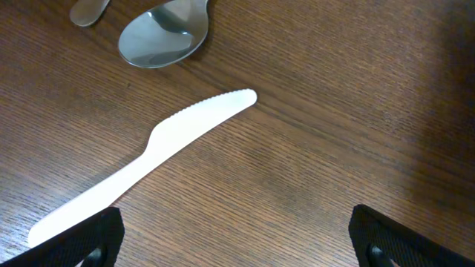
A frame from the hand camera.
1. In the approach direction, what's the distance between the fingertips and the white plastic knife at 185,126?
75 millimeters
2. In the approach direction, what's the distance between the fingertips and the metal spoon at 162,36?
90 millimeters
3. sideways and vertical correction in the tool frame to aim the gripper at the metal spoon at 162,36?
47 millimeters left and 61 millimeters up
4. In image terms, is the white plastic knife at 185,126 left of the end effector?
yep
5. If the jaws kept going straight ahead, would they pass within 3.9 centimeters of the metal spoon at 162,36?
nope
